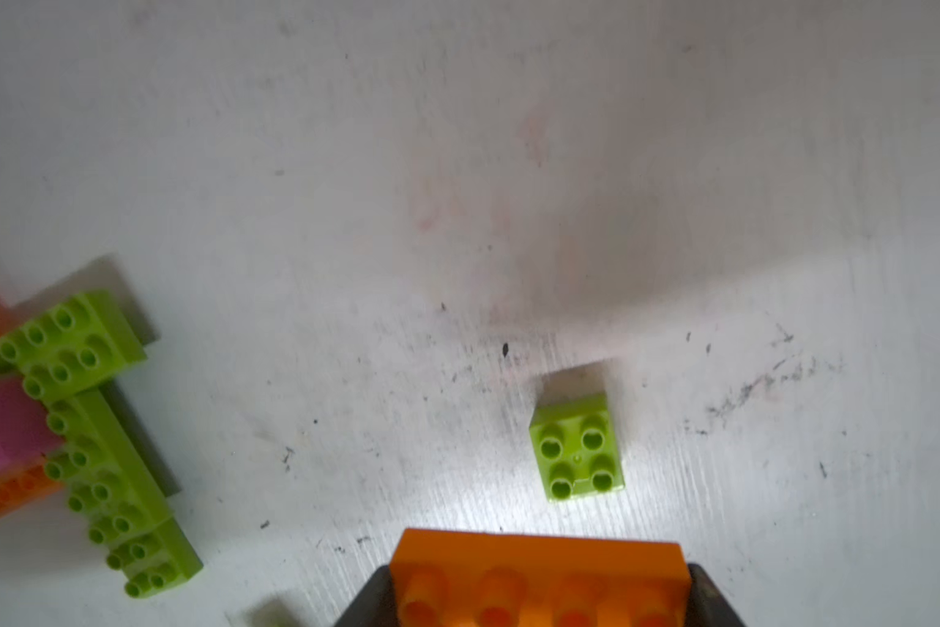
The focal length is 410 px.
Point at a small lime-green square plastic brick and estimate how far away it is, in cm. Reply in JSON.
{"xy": [576, 449], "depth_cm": 15.9}
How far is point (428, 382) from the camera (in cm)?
18.4
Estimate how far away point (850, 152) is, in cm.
15.4
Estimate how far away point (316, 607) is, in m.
0.215
